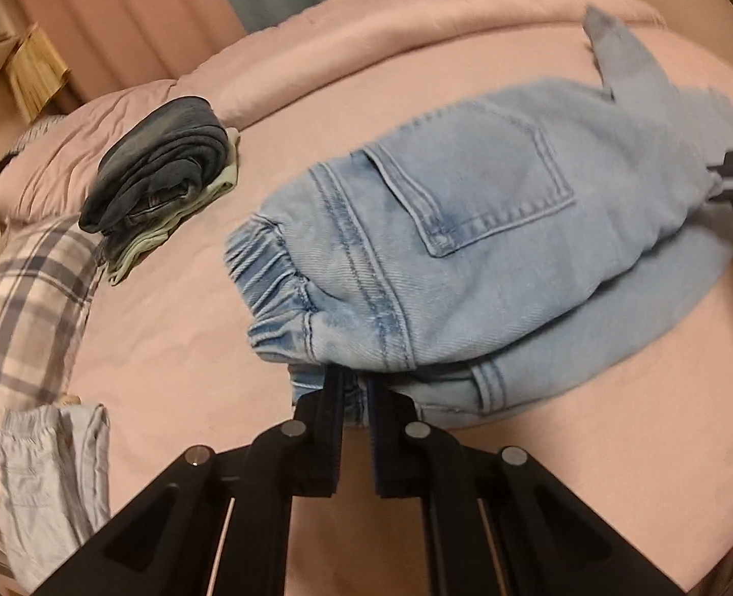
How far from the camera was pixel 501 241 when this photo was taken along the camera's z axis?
0.109 metres

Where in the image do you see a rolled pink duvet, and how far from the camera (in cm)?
(409, 23), 35.3 cm

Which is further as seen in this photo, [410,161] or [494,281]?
[410,161]

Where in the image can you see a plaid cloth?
(17, 303)

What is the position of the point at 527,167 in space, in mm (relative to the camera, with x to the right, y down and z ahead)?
(72, -58, 118)

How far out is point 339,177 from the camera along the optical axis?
0.128 m

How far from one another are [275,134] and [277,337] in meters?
0.347

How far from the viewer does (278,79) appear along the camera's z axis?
0.380 m

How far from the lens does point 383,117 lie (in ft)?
0.936

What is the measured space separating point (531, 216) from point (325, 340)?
0.305ft

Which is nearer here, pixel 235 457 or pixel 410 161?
pixel 235 457

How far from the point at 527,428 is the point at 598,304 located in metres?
0.065

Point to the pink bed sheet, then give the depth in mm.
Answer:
(179, 343), 200 mm

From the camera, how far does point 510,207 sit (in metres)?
0.112

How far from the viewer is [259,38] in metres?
0.661

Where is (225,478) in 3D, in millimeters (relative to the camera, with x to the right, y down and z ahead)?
(-35, 46, 64)

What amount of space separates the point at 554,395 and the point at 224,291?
0.214 meters

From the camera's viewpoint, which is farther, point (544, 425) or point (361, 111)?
point (361, 111)

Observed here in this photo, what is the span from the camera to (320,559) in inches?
3.84

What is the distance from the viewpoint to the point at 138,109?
535 mm
